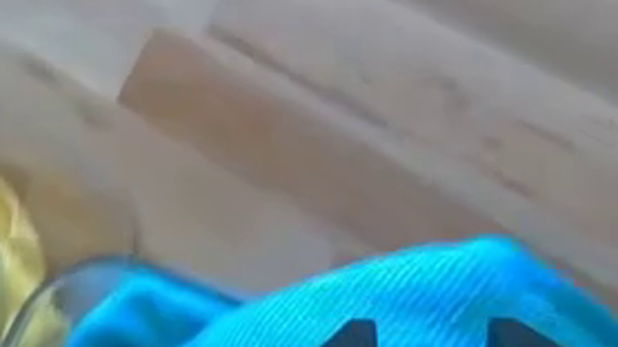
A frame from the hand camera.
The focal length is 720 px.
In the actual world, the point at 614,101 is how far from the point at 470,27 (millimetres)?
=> Best guess: 61 millimetres.
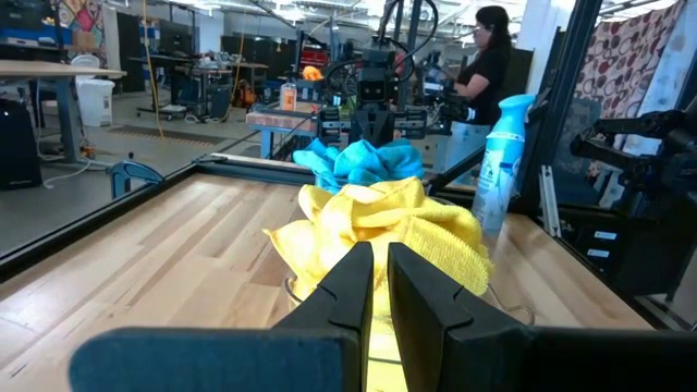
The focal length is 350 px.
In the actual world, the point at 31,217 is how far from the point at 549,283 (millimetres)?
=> Best guess: 3050 millimetres.
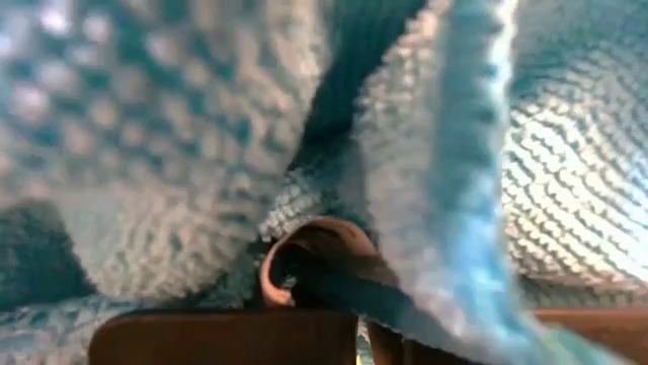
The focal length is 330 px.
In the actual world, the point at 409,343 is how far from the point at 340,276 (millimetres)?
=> Best guess: 19 millimetres.
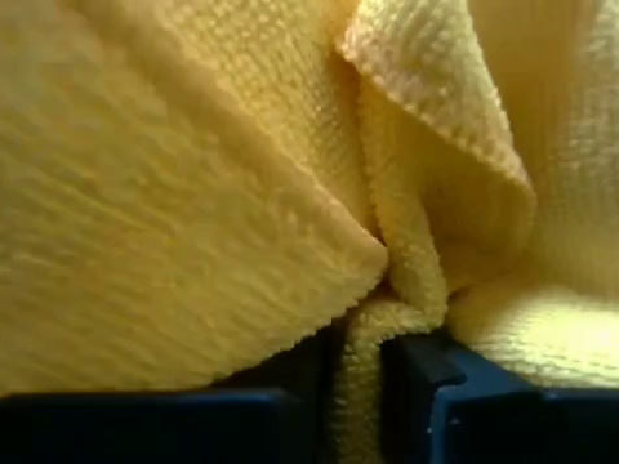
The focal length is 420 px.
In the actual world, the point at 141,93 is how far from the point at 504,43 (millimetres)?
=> Best guess: 67 millimetres.
